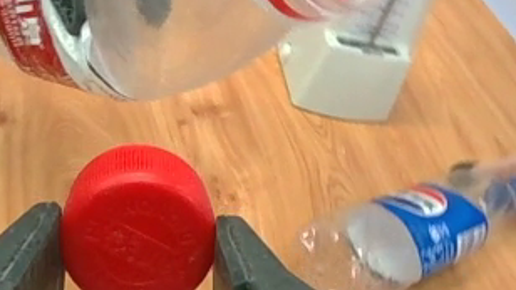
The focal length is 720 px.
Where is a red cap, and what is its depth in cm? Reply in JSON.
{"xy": [136, 218], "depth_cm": 13.3}
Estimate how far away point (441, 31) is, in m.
0.794
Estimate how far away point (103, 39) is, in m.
0.228
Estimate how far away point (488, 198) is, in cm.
55.7
